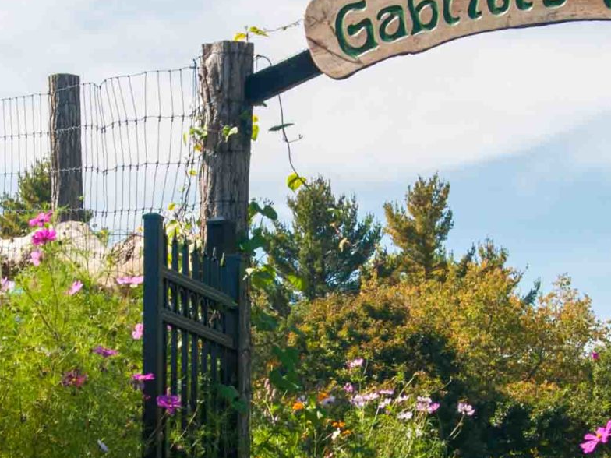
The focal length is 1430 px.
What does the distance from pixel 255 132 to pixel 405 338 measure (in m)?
16.0

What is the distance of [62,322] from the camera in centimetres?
400

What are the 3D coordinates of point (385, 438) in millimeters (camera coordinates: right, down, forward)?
(326, 859, 5793)

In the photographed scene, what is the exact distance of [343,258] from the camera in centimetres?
3909

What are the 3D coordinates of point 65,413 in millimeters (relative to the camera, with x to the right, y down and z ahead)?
(-629, 486, 3715)

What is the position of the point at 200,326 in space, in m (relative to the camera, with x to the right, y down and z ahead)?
(-0.33, 0.31, 4.48)

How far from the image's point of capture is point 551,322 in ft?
94.5

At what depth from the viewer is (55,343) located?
153 inches

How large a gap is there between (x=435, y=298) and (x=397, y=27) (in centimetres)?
2320

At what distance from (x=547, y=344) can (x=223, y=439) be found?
2441cm

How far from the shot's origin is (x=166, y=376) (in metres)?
4.29

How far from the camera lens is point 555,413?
15661 mm

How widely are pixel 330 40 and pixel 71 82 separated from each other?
48.6 inches

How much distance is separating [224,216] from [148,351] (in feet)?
2.56

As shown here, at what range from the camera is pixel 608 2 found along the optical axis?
4537 millimetres

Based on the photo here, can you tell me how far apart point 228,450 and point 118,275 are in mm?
678

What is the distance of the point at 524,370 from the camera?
28.1 meters

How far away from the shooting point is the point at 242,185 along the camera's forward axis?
4873 mm
